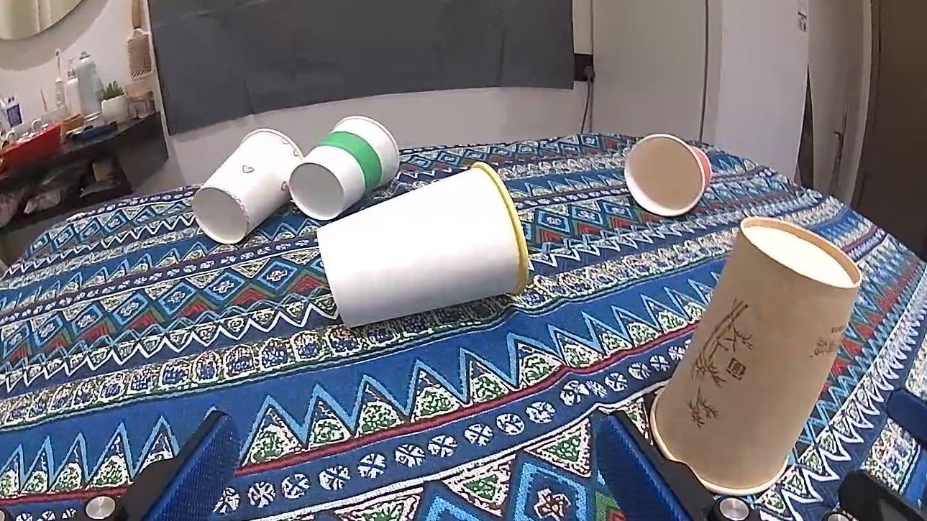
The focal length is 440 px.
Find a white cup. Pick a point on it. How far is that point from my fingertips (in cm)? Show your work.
Where the fingertips would meet: pixel (413, 407), depth ≈ 13.1 cm
White cup: pixel (446, 242), depth ≈ 19.8 cm
Ahead = object depth - fingertip depth = 19.8 - 13.1 = 6.7 cm
Right of the fingertips ≈ 1.4 cm
Down from the fingertips ≈ -5.7 cm
Total distance = sqrt(ahead^2 + right^2 + down^2) = sqrt(6.7^2 + 1.4^2 + (-5.7)^2) = 8.9 cm
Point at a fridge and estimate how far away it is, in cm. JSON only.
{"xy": [697, 21], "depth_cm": 72.5}
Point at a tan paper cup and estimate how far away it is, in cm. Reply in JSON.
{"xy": [666, 177], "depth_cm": 34.0}
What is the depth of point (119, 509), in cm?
6.1
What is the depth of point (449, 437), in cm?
16.7
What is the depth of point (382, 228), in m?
0.20
